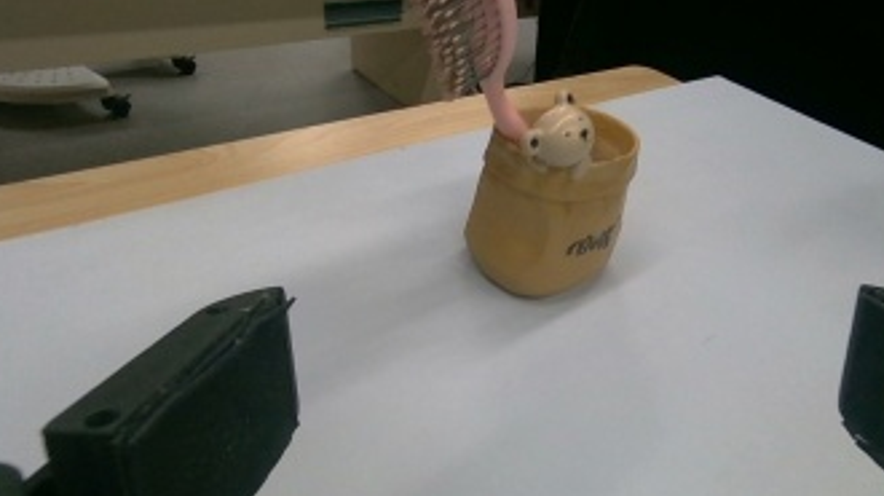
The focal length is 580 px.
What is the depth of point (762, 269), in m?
0.359
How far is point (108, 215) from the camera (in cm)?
34.6
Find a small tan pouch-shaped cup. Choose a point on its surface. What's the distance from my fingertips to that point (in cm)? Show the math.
Where the fingertips would meet: pixel (556, 312), depth ≈ 11.4 cm
Small tan pouch-shaped cup: pixel (542, 221), depth ≈ 27.6 cm
Ahead = object depth - fingertip depth = 27.6 - 11.4 = 16.2 cm
Right of the fingertips ≈ 0.7 cm
Down from the fingertips ≈ -3.2 cm
Distance = √(ahead² + right² + down²) = √(16.2² + 0.7² + (-3.2)²) = 16.5 cm
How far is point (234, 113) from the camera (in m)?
1.697
